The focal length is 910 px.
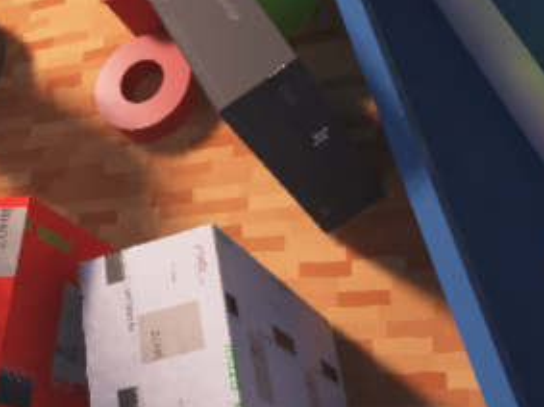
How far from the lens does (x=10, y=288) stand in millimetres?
353

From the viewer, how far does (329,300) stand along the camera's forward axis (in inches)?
20.03

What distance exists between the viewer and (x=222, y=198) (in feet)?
1.812

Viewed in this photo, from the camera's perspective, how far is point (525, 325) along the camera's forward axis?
46.9 centimetres

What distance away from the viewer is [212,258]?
13.87 inches

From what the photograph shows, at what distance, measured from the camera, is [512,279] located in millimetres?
479

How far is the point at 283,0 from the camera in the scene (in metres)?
0.522
